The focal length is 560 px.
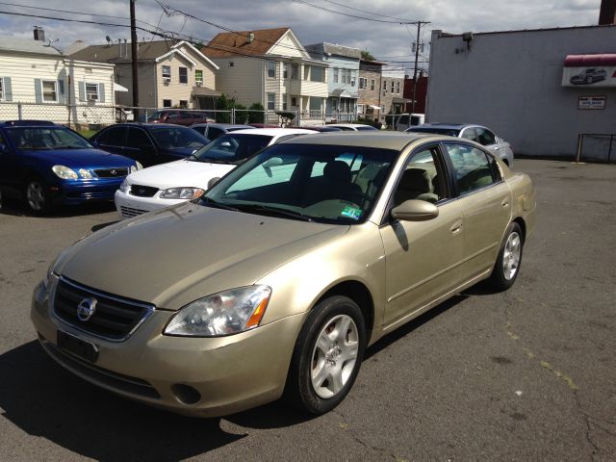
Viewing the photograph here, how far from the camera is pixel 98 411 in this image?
3.26 meters

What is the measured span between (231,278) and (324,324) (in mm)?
598

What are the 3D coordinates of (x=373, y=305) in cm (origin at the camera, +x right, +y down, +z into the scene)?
(41, 47, 352)

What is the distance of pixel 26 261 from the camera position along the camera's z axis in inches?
251

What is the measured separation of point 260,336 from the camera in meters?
2.79

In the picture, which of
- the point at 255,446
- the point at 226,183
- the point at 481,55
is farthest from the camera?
the point at 481,55

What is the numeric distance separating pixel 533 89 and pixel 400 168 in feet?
81.3

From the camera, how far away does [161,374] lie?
268cm

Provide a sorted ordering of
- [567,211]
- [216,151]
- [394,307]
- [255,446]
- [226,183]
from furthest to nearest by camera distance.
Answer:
[567,211] > [216,151] > [226,183] > [394,307] > [255,446]

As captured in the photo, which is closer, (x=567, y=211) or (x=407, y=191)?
(x=407, y=191)

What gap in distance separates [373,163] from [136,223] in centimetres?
175

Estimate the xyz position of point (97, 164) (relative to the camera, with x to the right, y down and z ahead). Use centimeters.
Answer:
(-350, -111, 933)

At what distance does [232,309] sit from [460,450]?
4.61ft

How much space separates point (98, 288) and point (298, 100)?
2058 inches

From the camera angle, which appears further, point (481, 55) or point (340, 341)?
point (481, 55)

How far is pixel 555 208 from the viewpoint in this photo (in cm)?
1095

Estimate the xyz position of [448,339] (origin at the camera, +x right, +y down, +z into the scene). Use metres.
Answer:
(1.10, 0.85, 4.39)

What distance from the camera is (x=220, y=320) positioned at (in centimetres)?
277

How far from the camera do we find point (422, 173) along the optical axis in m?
4.36

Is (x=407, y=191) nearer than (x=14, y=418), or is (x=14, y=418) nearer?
(x=14, y=418)

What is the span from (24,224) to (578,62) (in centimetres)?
2332

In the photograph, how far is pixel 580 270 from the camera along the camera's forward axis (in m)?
6.43

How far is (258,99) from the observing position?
49906 mm
